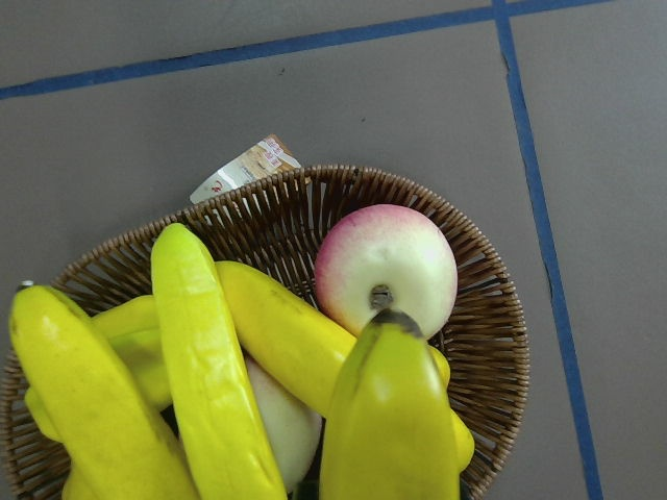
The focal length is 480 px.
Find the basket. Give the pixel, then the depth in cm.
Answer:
(313, 193), 29.7 cm

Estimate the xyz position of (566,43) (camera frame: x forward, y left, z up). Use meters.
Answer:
(0.340, -0.164, 0.145)

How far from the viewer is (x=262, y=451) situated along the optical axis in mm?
213

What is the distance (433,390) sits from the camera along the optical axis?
0.115 meters

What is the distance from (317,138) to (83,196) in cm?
16.3

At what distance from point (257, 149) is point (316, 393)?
6.81 inches

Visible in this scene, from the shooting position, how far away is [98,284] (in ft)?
0.958

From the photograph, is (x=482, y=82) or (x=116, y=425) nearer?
(x=116, y=425)

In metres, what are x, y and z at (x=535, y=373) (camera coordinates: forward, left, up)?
(0.329, -0.137, -0.085)

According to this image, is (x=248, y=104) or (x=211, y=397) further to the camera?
(x=248, y=104)

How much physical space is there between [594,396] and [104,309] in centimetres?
32.8

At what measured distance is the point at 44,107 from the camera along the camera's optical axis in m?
0.327

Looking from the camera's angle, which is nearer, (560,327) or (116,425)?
(116,425)

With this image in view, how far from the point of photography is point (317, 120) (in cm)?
33.1

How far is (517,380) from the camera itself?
28.7 cm

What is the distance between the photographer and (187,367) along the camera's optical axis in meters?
0.219

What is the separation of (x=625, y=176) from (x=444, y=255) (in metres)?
0.176

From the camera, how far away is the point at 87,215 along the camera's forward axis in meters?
0.324
